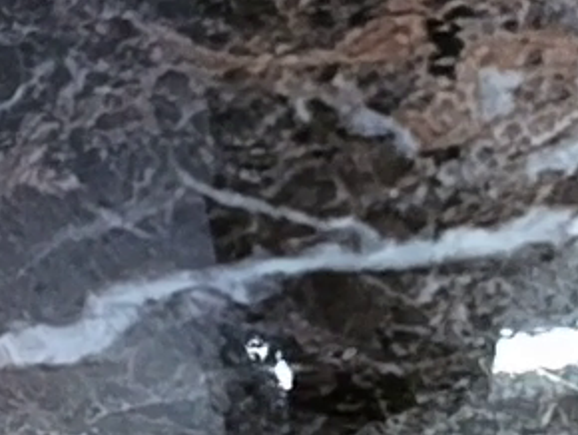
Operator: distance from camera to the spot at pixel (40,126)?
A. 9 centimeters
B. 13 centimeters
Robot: A.
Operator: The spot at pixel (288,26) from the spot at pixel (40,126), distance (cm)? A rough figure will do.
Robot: 4 centimeters
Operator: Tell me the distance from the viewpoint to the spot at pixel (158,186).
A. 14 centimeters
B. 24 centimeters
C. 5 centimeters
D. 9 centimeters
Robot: D.
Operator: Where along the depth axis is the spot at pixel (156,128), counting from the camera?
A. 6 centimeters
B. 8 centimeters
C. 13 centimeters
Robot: B.
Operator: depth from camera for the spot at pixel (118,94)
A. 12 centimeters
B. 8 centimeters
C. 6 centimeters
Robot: B.
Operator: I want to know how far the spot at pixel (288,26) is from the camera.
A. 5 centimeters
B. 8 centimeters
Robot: B.
